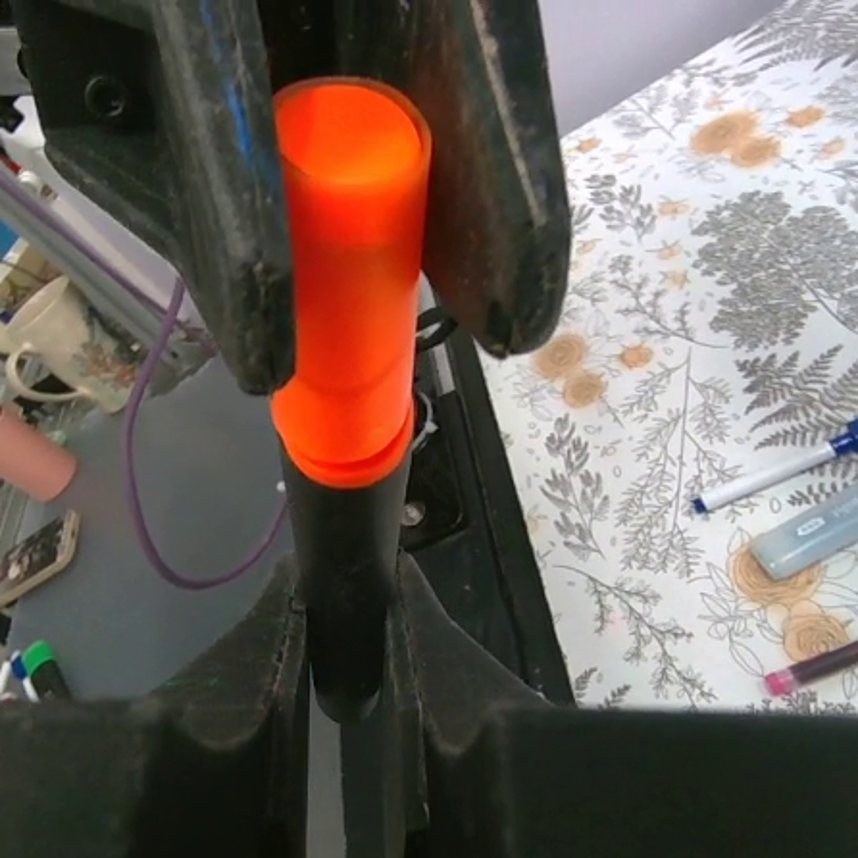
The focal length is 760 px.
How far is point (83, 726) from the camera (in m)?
0.03
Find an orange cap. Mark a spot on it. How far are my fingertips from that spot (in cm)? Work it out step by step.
Where the fingertips would meet: at (353, 567), depth: about 14.9 cm
Orange cap: at (353, 135), depth: about 6.4 cm
Forward = object depth - fingertip depth = 6.4 - 14.9 = -8.5 cm
Right of the fingertips: about 0.1 cm
Down from the fingertips: about -4.8 cm
Distance = sqrt(forward^2 + right^2 + down^2) = sqrt((-8.5)^2 + 0.1^2 + (-4.8)^2) = 9.8 cm
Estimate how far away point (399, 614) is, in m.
0.11
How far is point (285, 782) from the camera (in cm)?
7.7
